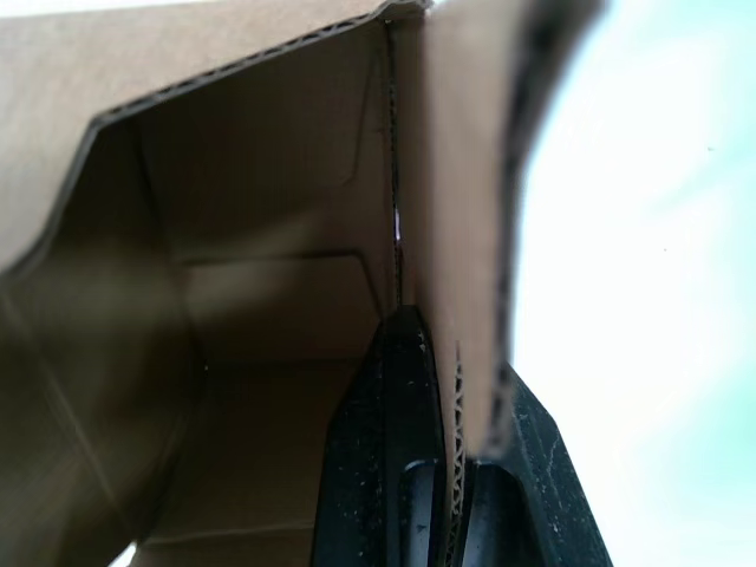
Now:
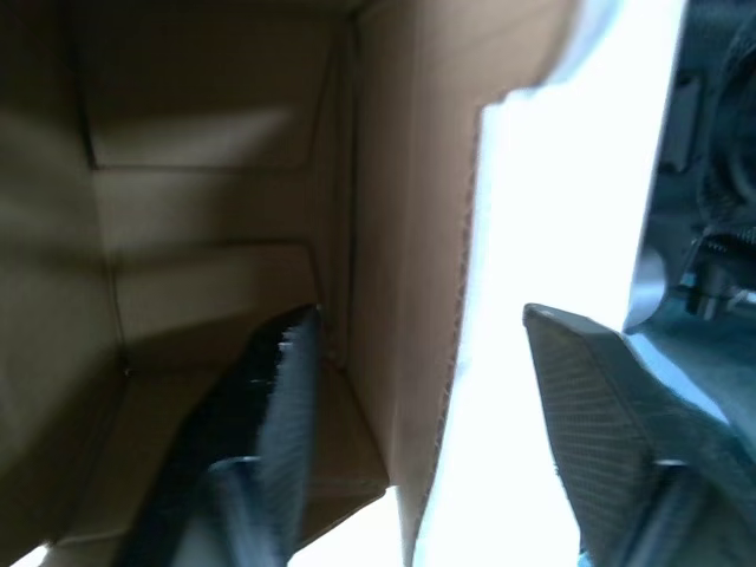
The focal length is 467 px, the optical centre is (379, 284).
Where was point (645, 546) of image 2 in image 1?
on the gripper
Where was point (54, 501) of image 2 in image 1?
on the gripper
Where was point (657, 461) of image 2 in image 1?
on the gripper
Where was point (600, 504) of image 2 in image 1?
on the gripper
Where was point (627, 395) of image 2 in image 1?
on the gripper
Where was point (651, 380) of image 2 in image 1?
on the gripper
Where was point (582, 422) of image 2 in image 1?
on the gripper
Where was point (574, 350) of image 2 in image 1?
on the gripper
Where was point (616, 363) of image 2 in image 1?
on the gripper
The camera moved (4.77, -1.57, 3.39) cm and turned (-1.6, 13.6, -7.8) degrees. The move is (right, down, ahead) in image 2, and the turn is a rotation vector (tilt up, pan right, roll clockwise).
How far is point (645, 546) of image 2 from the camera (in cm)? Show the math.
In image 1: it moves with the camera, so can't triangulate
Depth by eye ~ 6.1 cm
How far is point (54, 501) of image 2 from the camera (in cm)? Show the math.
In image 1: it moves with the camera, so can't triangulate
Depth by eye ~ 10.3 cm
